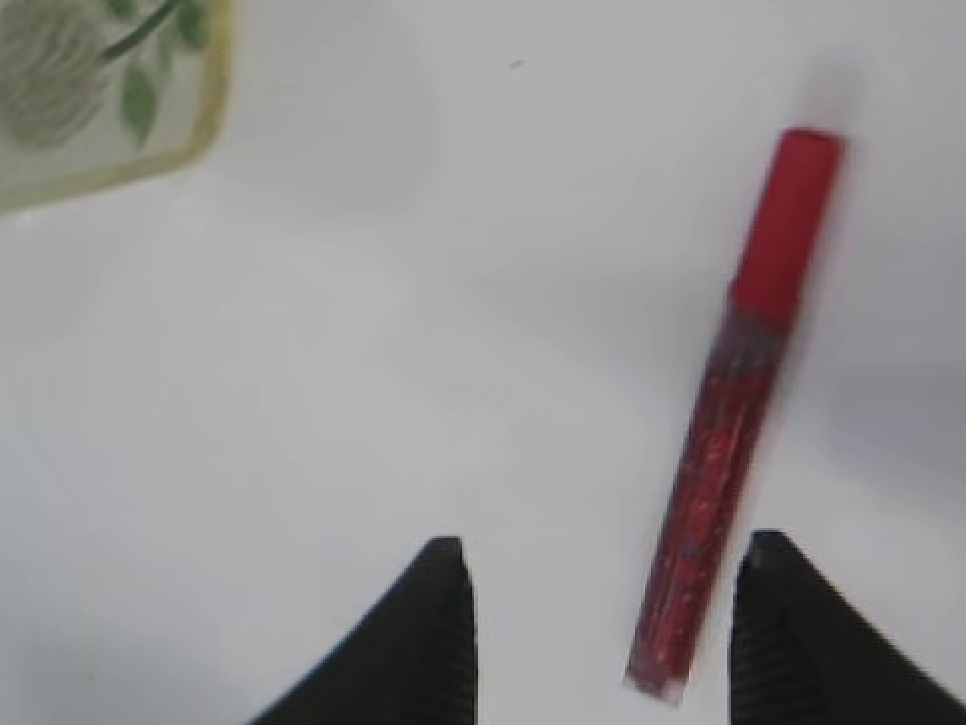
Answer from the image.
the tube - width - 0.5 inches
the tube camera depth - 7.5 inches
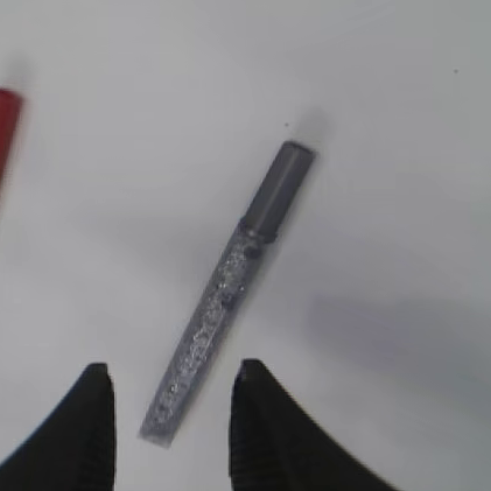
the silver glitter glue pen - width - 0.5 inches
the silver glitter glue pen camera depth - 7.8 inches
